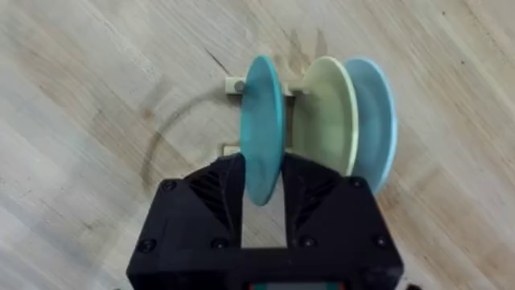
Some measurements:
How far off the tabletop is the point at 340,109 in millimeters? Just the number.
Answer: 102
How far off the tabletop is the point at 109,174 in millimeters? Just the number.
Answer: 0
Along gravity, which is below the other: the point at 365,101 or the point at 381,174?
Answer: point at 365,101
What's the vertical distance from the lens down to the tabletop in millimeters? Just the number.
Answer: 293
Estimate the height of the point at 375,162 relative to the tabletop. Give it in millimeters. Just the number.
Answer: 113
